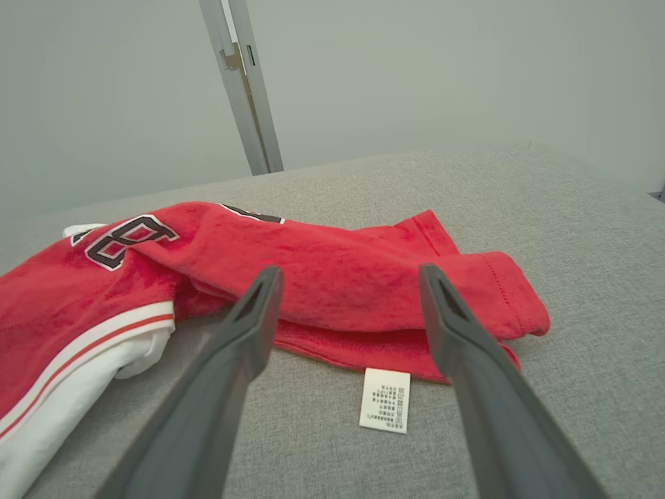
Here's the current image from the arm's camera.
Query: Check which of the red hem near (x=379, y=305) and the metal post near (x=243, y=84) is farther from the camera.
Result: the metal post
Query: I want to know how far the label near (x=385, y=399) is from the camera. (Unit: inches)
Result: 7.3 inches
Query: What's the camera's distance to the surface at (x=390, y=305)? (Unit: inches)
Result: 7.9 inches
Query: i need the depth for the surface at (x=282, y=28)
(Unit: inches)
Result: 24.7 inches
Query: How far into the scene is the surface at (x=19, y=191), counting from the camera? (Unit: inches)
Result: 29.6 inches
